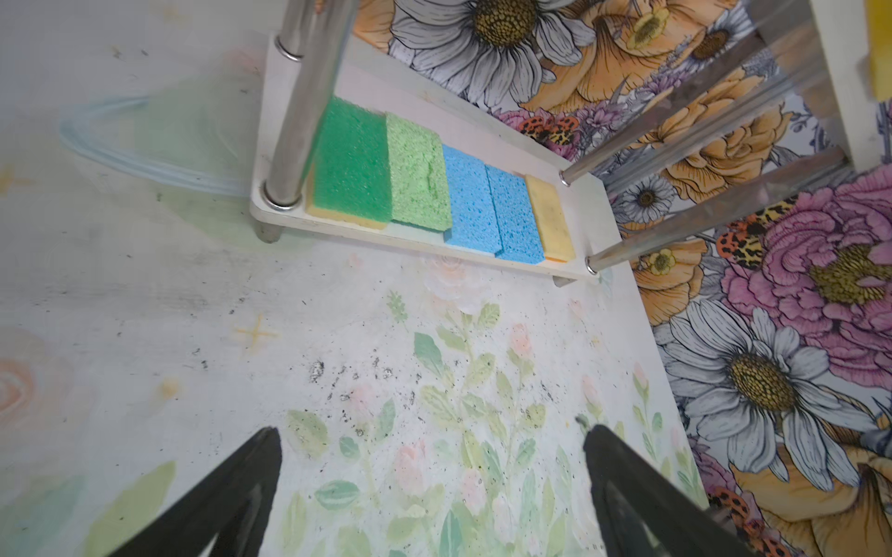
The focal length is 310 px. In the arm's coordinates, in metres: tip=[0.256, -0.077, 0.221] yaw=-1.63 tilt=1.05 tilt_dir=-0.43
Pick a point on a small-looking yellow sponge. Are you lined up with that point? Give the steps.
Small-looking yellow sponge: at (559, 250)
Spot straight below the gripper: (289, 446)
Error right in the picture ≈ 0.287 m
Error up in the picture ≈ 0.220 m
Picture right, in the arm's axes = (cos(yaw), sin(yaw)) = (cos(-1.63), sin(-1.63)) = (-0.059, -0.998)
Picture up, in the arm's axes = (-sin(yaw), cos(yaw)) = (0.998, -0.059)
Move = error right × picture right + error up × picture up = 0.287 × (-0.059, -0.998) + 0.220 × (0.998, -0.059) = (0.203, -0.299) m
Target = tip + move = (0.256, -0.077) + (0.203, -0.299) = (0.459, -0.376) m
Length of the move = √(0.203² + (-0.299)²) = 0.361 m
Lined up (within 0.02 m)? 0.361 ≥ 0.02, so no
